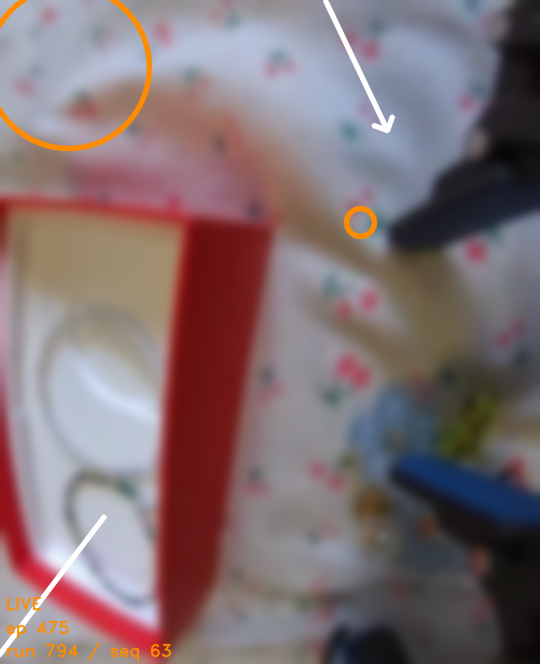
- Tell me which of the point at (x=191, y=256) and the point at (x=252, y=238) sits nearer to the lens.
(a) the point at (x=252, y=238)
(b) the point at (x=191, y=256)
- (b)
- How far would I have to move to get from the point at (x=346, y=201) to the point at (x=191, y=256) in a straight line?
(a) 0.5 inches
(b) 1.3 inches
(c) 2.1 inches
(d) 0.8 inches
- (c)
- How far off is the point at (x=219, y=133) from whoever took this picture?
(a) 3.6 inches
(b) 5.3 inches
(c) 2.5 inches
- (b)
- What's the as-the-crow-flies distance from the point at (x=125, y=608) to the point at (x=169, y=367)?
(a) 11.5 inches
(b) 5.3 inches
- (b)
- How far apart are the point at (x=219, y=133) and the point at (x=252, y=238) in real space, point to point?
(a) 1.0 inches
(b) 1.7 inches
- (b)
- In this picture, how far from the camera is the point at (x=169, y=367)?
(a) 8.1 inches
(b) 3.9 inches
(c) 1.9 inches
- (b)
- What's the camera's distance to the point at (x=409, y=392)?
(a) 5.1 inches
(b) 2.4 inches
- (a)
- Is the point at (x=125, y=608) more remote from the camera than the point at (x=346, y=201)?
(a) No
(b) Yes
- (b)
